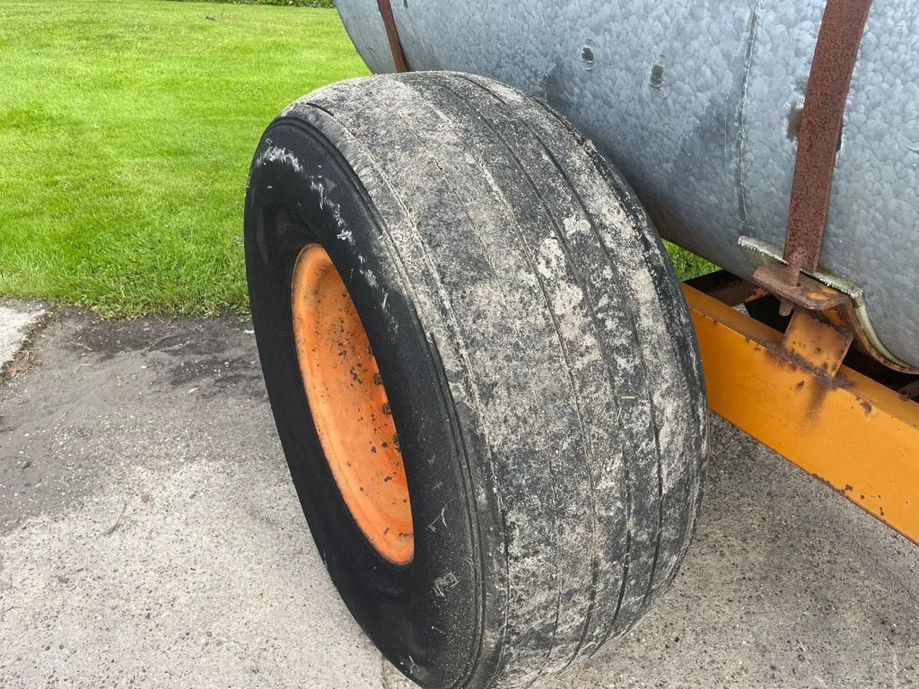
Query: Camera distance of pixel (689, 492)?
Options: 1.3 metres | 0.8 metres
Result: 1.3 metres
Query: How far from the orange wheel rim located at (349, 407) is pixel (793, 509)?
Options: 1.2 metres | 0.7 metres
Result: 0.7 metres
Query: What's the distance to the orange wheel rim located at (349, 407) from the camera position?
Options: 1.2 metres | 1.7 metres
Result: 1.7 metres
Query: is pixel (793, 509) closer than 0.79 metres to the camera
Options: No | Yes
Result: No
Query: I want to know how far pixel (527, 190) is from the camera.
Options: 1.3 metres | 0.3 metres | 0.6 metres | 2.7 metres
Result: 1.3 metres
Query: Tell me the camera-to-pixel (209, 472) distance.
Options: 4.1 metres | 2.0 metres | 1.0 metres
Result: 2.0 metres
